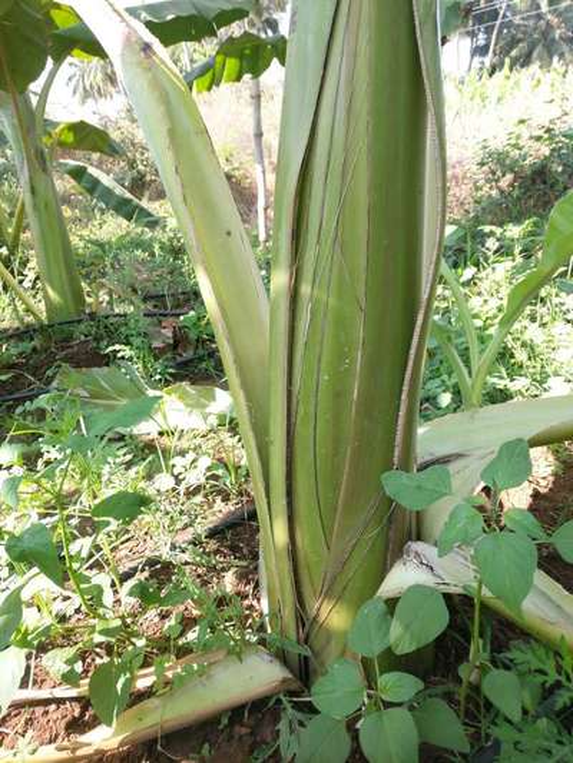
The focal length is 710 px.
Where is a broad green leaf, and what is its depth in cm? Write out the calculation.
Pixel: (238, 60)
Edge pixels: (186, 82), (285, 40)
Size in pixels = √((285 - 186)² + (82 - 40)²) = 108 px
True size ≈ 60.0 cm
Depth = focal length · true size / size in pixels = 710 · 60.0 / 108 = 394.4 cm
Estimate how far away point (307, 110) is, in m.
1.517
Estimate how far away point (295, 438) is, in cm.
160.1
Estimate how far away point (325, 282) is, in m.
1.550
